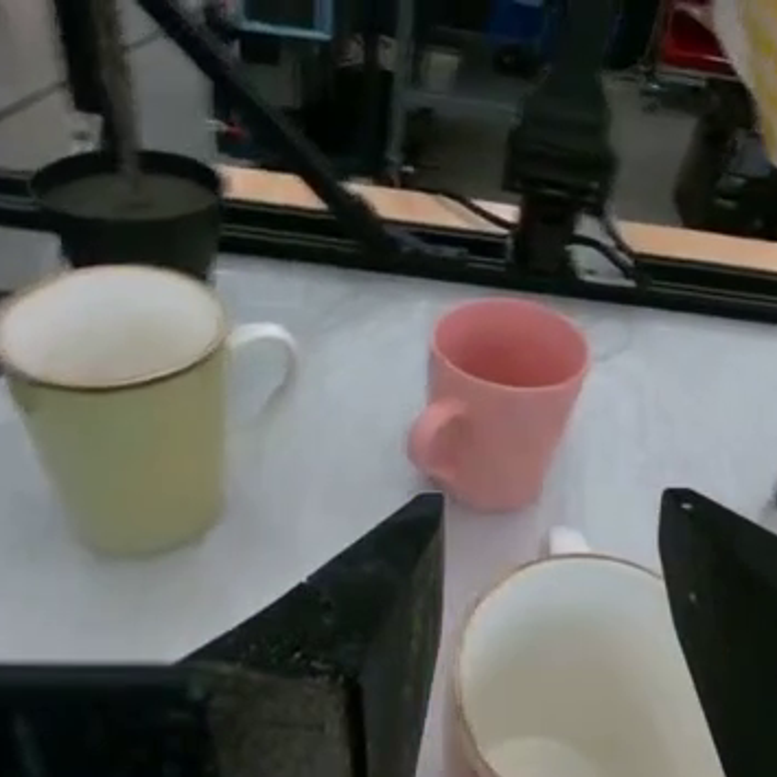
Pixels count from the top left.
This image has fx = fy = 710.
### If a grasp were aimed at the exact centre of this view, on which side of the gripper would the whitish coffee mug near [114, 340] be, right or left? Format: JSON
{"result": "left"}

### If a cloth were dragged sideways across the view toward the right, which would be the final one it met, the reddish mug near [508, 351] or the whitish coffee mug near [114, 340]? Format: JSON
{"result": "the reddish mug"}

